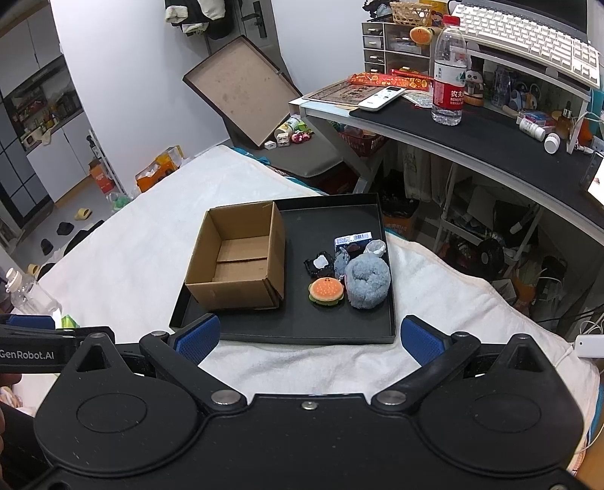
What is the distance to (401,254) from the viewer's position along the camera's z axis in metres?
0.52

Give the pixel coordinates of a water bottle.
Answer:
(448,72)

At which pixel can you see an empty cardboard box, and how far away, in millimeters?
(238, 260), 572 millimeters

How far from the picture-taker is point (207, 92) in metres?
0.84

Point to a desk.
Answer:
(491, 140)

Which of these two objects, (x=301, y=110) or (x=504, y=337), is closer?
(x=504, y=337)

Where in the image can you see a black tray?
(302, 334)

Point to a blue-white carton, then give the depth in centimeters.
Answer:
(353, 238), 51.3 centimeters

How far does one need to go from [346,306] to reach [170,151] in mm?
1614

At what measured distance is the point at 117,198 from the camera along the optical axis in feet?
4.82

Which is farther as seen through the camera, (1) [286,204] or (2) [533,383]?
(1) [286,204]

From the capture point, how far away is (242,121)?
3.040 ft

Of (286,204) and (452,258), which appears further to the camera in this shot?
(452,258)

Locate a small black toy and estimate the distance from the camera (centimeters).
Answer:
(320,263), 52.7 centimeters

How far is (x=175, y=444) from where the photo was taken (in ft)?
0.13

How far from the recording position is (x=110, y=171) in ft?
5.20

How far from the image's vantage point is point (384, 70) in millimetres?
667

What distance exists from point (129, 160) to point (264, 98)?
1.06 metres

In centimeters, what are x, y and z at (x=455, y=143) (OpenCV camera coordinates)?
(24.0, -17.3, 39.4)

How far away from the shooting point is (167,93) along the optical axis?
4.619ft

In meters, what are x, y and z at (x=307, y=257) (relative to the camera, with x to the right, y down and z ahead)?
(-0.003, 0.017, 0.562)

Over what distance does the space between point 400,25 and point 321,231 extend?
59.3 cm

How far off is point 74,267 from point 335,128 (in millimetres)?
917
